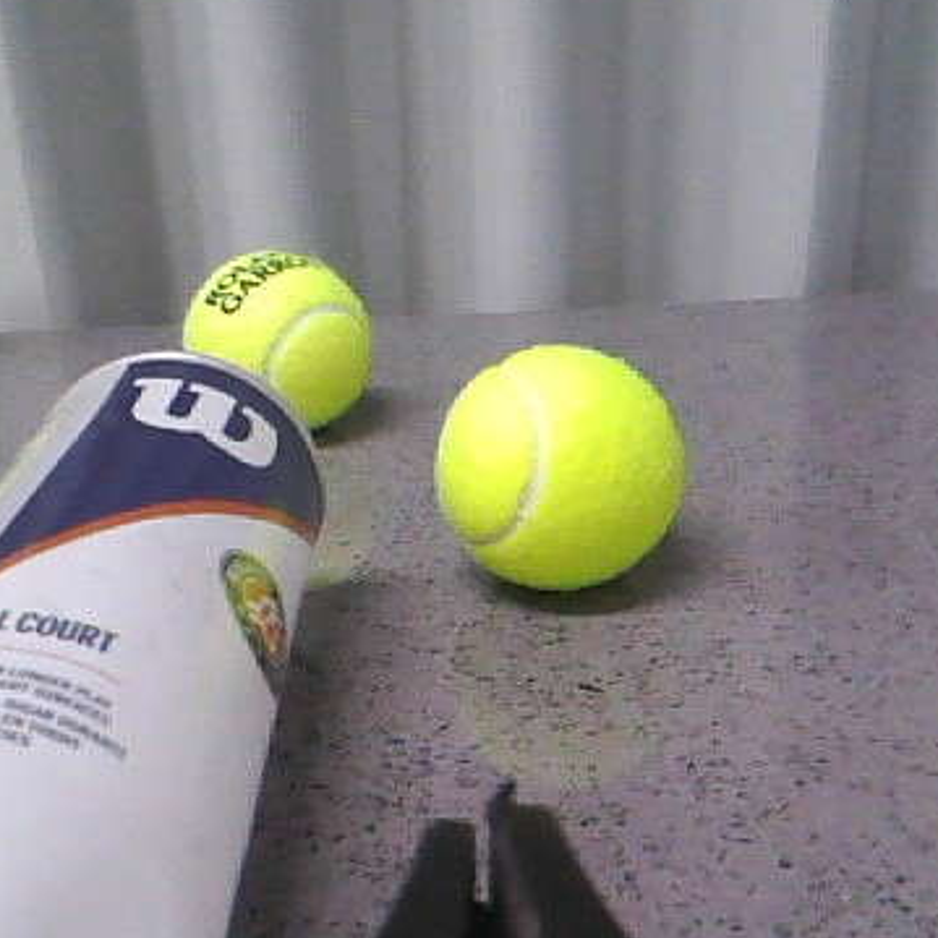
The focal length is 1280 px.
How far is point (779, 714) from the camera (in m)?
0.282
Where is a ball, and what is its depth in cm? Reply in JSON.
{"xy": [560, 471], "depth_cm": 31.4}
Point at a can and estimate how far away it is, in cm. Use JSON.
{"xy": [35, 774], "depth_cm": 16.8}
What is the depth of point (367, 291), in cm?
62.8
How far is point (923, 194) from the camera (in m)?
0.612
